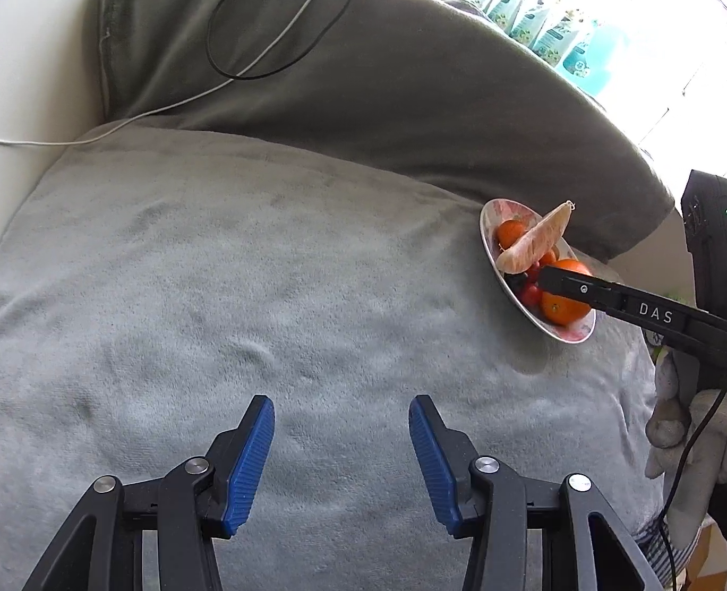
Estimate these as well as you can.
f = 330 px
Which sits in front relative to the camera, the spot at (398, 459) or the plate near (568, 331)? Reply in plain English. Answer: The nearer to the camera, of the spot at (398, 459) and the plate near (568, 331), is the spot at (398, 459).
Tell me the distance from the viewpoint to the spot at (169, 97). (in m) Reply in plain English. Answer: From the viewpoint of this photo, the spot at (169, 97) is 0.261 m away.
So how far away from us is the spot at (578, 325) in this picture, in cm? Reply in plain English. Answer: From the viewpoint of this photo, the spot at (578, 325) is 29.1 cm away.
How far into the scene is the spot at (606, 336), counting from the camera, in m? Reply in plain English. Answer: The range from the camera to the spot at (606, 336) is 0.347 m.
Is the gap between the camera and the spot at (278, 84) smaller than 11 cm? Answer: no
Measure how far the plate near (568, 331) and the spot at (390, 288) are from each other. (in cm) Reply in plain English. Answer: distance from the plate near (568, 331) to the spot at (390, 288) is roughly 19.2 cm
